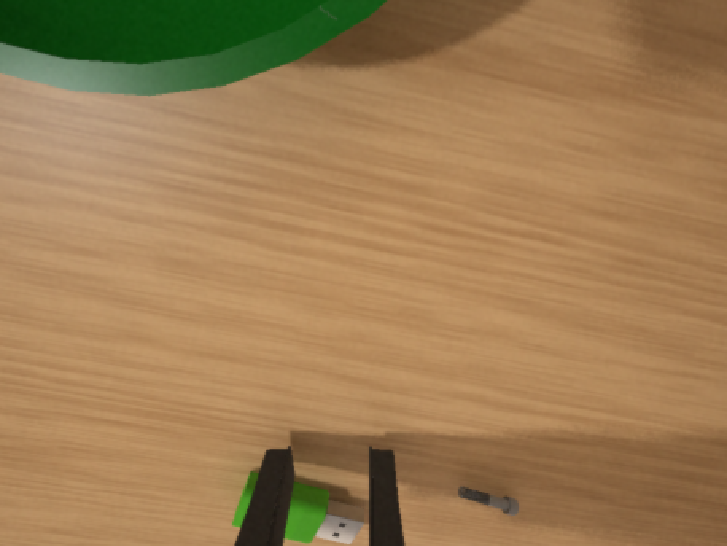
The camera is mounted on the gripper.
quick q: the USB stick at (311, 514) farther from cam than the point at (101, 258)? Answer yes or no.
Yes
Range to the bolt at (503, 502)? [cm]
11.2 cm
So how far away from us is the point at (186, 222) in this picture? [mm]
78 mm
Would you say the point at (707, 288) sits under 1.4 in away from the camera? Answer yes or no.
No
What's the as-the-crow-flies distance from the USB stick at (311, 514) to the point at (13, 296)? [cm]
8.9 cm
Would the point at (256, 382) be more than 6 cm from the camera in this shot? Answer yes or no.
Yes
